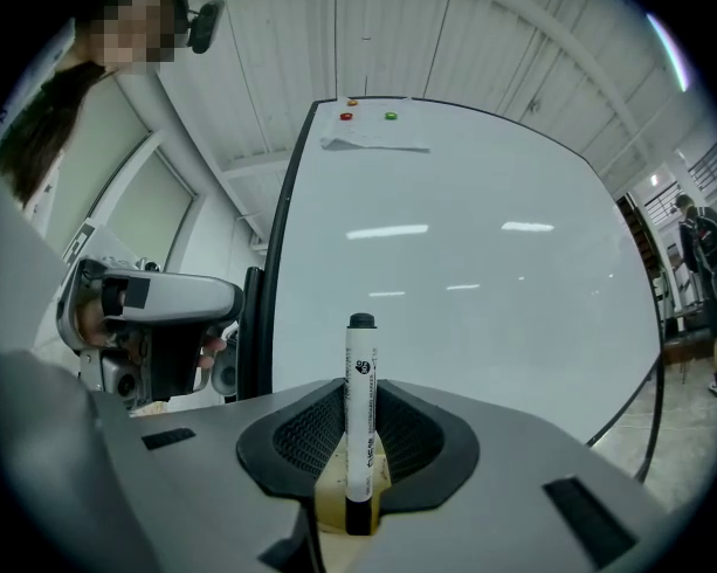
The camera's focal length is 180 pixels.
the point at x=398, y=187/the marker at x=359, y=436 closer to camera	marker at x=359, y=436
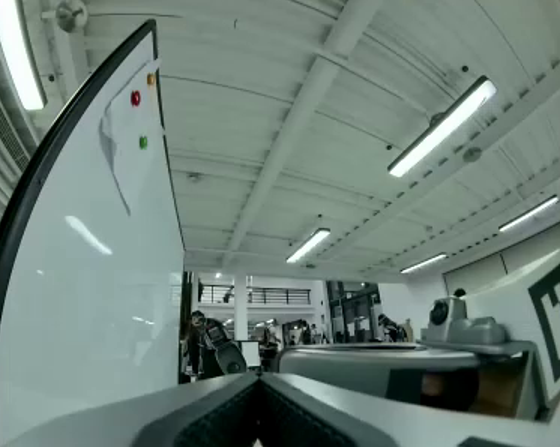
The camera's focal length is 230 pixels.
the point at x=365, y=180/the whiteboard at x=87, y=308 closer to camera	whiteboard at x=87, y=308
